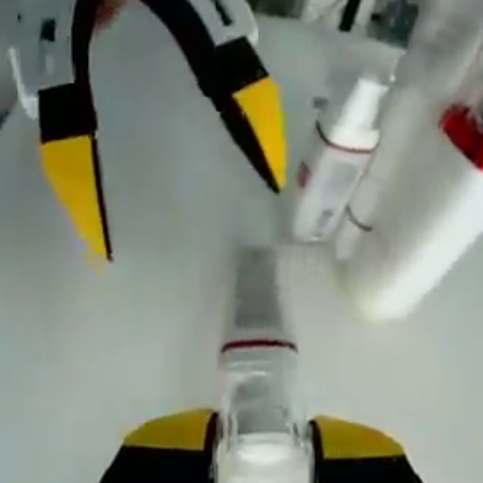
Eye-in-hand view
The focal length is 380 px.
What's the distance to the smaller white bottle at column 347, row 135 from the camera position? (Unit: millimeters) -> 176 millimeters.
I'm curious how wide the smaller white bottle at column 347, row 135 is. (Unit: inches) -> I'd estimate 1.2 inches.
